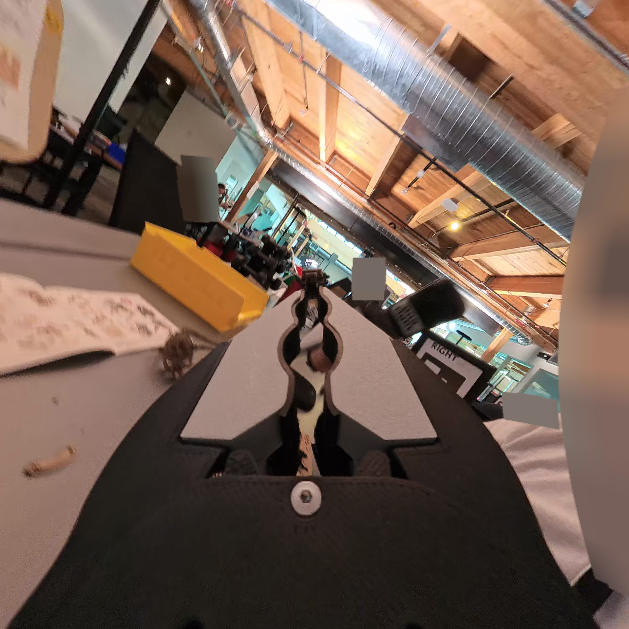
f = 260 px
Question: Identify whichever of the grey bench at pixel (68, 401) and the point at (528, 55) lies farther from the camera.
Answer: The point at (528, 55).

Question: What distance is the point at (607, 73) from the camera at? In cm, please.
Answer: 165.9 cm.

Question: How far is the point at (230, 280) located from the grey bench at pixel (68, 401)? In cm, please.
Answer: 56.8 cm.

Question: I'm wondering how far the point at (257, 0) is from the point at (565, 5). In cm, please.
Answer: 357.9 cm.

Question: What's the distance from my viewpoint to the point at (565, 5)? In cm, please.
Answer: 157.8 cm.

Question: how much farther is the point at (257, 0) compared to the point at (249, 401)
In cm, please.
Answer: 329.3 cm.

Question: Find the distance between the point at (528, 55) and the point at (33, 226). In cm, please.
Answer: 272.7 cm.

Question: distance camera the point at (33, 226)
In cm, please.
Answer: 47.7 cm.

